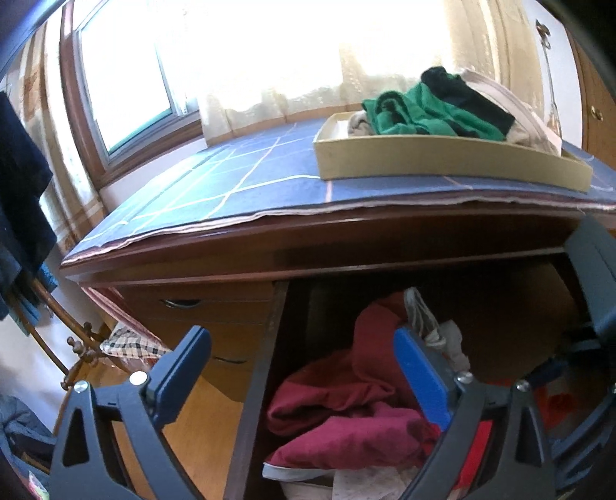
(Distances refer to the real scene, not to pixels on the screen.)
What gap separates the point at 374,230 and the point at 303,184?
0.226 feet

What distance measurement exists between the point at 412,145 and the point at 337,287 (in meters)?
0.19

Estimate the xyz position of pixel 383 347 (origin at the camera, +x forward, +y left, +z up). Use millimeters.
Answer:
(141, -54, -55)

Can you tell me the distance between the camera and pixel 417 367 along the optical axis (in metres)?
0.08

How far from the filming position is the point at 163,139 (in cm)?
67.5

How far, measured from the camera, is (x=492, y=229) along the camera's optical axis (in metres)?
0.12

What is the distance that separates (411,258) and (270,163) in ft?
0.60

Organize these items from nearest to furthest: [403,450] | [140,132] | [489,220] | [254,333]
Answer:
[403,450] → [489,220] → [254,333] → [140,132]

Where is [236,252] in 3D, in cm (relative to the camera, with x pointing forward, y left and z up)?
(16.1, 4.6, 0.7)

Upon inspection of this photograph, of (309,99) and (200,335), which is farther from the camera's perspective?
(309,99)

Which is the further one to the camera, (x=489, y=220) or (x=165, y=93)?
(x=165, y=93)

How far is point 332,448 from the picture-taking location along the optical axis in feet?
0.28

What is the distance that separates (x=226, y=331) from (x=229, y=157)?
0.932 feet

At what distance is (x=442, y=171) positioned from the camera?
14.3 cm

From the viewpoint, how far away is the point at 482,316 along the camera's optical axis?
20.5 cm

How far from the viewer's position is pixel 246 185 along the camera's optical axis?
20.4 centimetres

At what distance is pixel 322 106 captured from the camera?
21.64 inches

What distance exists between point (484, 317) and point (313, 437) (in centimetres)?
23.0

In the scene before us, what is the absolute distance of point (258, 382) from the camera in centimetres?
13.5

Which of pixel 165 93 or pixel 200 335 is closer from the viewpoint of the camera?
pixel 200 335

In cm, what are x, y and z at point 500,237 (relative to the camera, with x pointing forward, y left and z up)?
(12.2, -14.1, 1.8)

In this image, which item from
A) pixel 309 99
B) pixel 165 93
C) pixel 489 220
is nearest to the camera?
pixel 489 220

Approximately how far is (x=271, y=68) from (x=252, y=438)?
2.406ft
